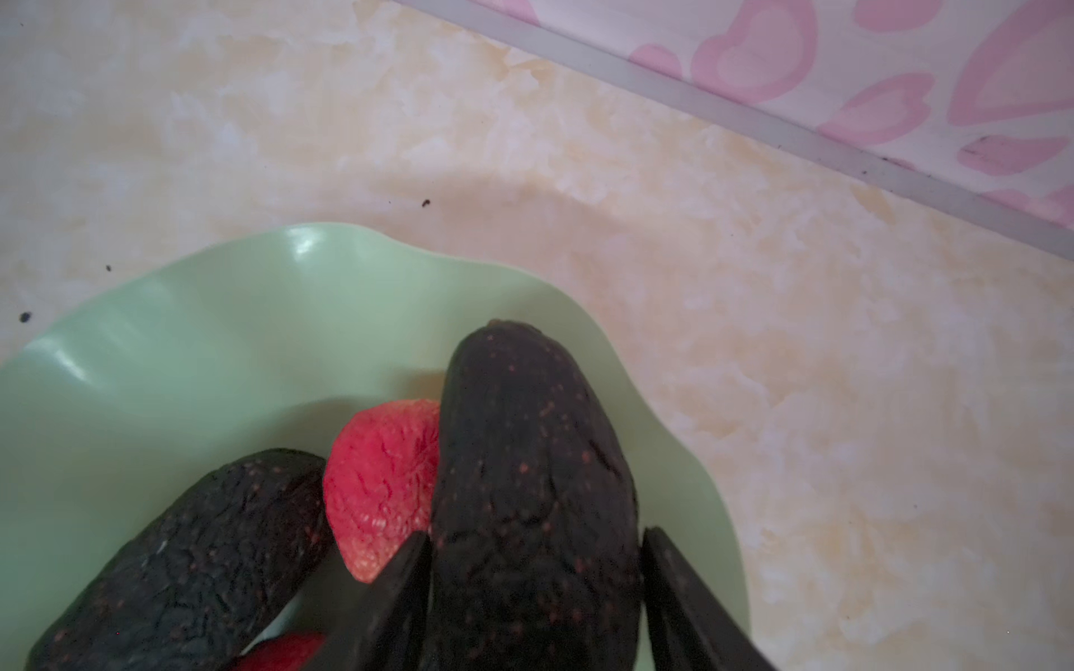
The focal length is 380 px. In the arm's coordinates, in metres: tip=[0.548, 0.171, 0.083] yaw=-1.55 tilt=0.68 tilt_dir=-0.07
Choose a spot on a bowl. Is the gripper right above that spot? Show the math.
Bowl: at (232, 302)
Where the gripper would land: (529, 549)
Gap right in the picture ≈ -0.087 m
Gap up in the picture ≈ 0.061 m
Picture right, in the arm's axes = (cos(yaw), sin(yaw)) = (cos(-1.55), sin(-1.55)) = (0.021, -1.000)
Picture up, in the arm's axes = (-sin(yaw), cos(yaw)) = (1.000, 0.021)
Move = gap right × picture right + gap up × picture up = -0.087 × (0.021, -1.000) + 0.061 × (1.000, 0.021) = (0.059, 0.088) m
New position = tip + move = (0.548, 0.171) + (0.059, 0.088) = (0.607, 0.259) m
Distance to move = √(0.059² + 0.088²) = 0.106 m
Lined up (within 0.02 m)? 0.106 ≥ 0.02, so no
